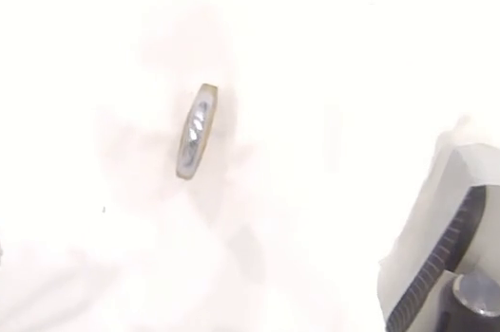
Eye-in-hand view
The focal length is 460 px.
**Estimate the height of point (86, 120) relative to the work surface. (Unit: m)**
About 0.000 metres.

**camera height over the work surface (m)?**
About 0.244 metres.

